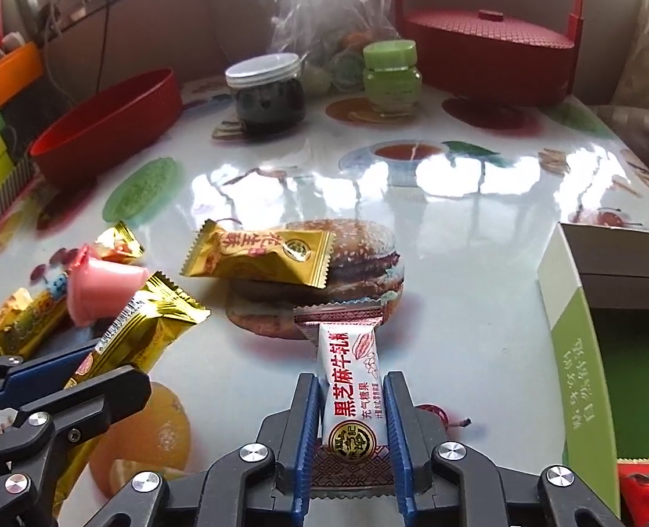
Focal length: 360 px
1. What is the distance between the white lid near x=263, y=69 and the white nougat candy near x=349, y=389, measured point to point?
roughly 0.277 m
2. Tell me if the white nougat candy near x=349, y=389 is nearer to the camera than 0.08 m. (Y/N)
N
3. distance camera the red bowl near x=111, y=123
roughly 0.304 m
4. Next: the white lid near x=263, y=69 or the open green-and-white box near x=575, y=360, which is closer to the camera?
the open green-and-white box
